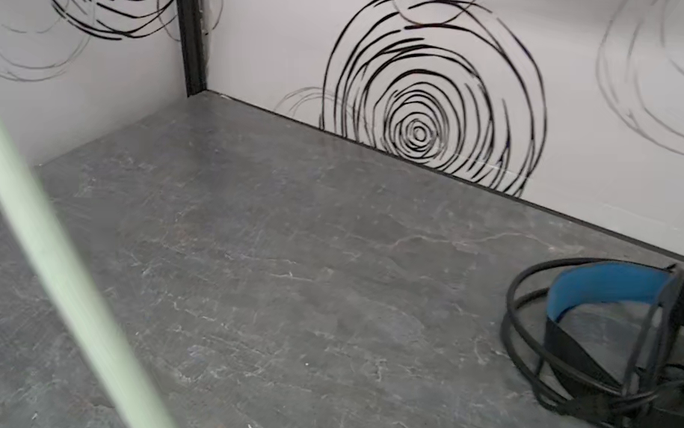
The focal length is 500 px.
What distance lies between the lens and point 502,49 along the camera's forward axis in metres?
0.63

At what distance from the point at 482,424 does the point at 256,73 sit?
0.64m

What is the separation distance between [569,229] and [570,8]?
21.6 cm

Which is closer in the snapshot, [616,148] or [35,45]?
[616,148]

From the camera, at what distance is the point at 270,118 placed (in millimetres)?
791

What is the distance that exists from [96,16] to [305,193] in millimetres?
431

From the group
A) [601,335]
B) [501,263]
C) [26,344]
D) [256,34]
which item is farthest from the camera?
[256,34]

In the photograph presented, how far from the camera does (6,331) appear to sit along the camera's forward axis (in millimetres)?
406

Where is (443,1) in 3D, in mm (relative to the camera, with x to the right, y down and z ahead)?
(115, -241, 648)

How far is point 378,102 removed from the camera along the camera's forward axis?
0.75 metres

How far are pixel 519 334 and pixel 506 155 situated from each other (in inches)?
11.46

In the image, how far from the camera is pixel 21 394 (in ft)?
1.19

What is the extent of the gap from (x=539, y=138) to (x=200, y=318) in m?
0.44

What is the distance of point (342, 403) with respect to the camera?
39.3 centimetres

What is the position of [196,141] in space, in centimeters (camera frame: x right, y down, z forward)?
(-21.9, -10.1, 71.8)

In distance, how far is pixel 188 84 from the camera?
0.91 metres

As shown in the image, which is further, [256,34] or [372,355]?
[256,34]

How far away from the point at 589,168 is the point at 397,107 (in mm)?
242

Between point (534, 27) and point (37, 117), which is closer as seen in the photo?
point (534, 27)

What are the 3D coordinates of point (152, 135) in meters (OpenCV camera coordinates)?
(-0.291, -0.111, 0.722)

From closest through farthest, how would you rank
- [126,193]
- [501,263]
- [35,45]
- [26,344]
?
1. [26,344]
2. [501,263]
3. [126,193]
4. [35,45]

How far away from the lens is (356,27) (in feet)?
2.37

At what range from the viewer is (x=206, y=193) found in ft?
2.00
